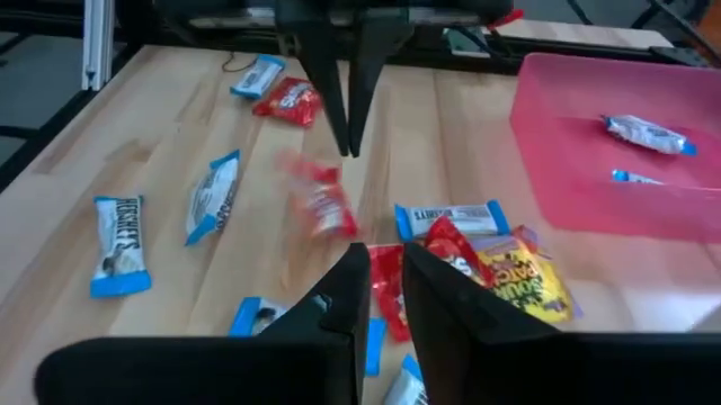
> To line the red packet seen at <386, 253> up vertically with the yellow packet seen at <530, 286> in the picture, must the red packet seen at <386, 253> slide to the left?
no
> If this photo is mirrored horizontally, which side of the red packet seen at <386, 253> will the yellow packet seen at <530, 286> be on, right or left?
left
